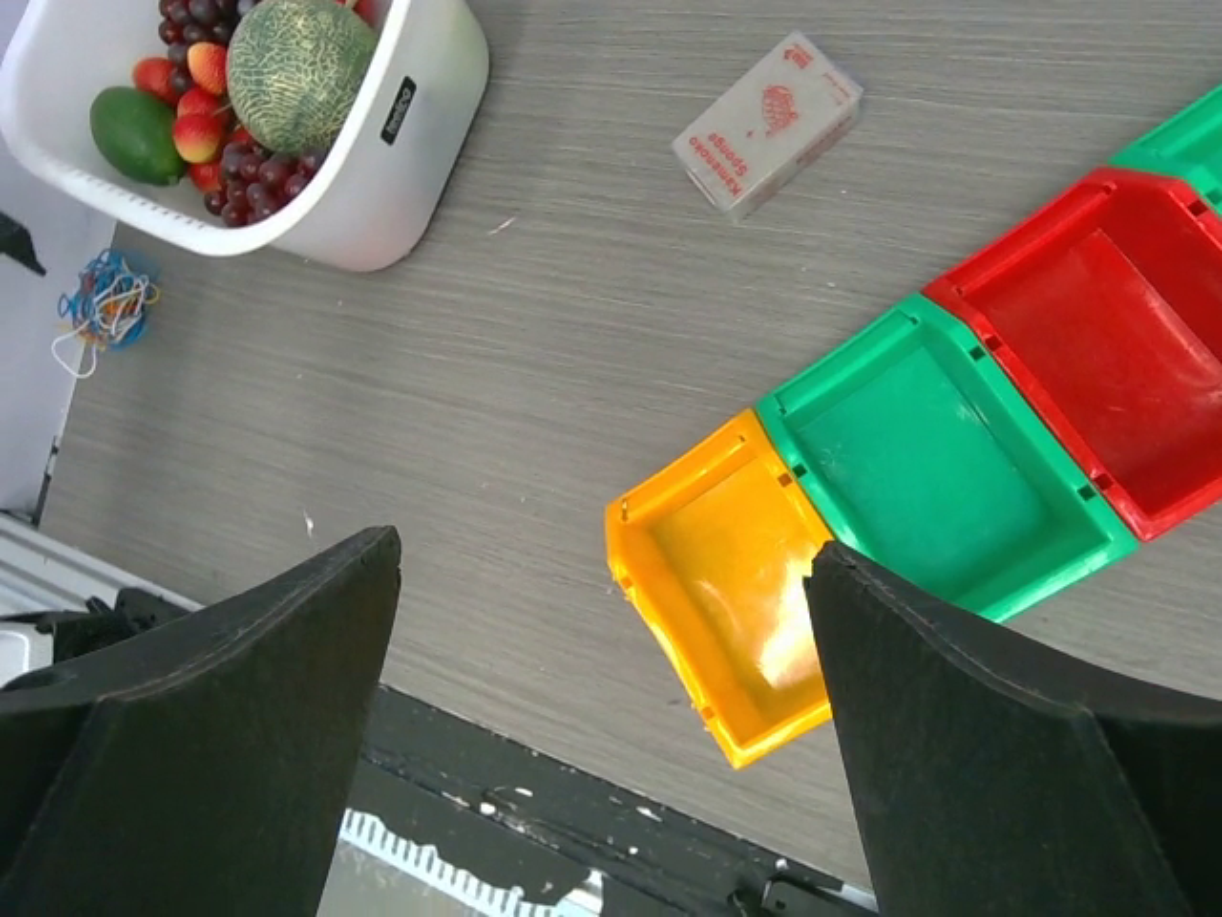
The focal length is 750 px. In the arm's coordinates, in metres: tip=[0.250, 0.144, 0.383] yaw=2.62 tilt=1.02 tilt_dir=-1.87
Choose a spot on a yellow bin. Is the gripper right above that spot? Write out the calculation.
Yellow bin: at (715, 543)
Where the gripper would land: (797, 544)
Error right in the image ≈ -0.055 m
Error up in the image ≈ 0.001 m
Image right, in the arm's axes = (cos(yaw), sin(yaw)) = (cos(2.62), sin(2.62)) = (-0.867, 0.498)
Image up, in the arm's axes = (-sin(yaw), cos(yaw)) = (-0.498, -0.867)
Move = error right × image right + error up × image up = -0.055 × (-0.867, 0.498) + 0.001 × (-0.498, -0.867) = (0.047, -0.028) m
New position = tip + move = (0.250, 0.144) + (0.047, -0.028) = (0.297, 0.116) m
Length of the move = √(0.047² + (-0.028)²) = 0.055 m
Lined up (within 0.02 m)? 0.055 ≥ 0.02, so no
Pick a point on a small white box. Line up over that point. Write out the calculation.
Small white box: at (795, 104)
Where the gripper would land: (797, 544)
Error right in the image ≈ 0.010 m
Error up in the image ≈ 0.287 m
Image right, in the arm's axes = (cos(yaw), sin(yaw)) = (cos(2.62), sin(2.62)) = (-0.867, 0.498)
Image up, in the arm's axes = (-sin(yaw), cos(yaw)) = (-0.498, -0.867)
Move = error right × image right + error up × image up = 0.010 × (-0.867, 0.498) + 0.287 × (-0.498, -0.867) = (-0.152, -0.244) m
New position = tip + move = (0.250, 0.144) + (-0.152, -0.244) = (0.098, -0.100) m
Length of the move = √((-0.152)² + (-0.244)²) = 0.287 m
Lined up before moving (within 0.02 m)? 0.287 ≥ 0.02, so no
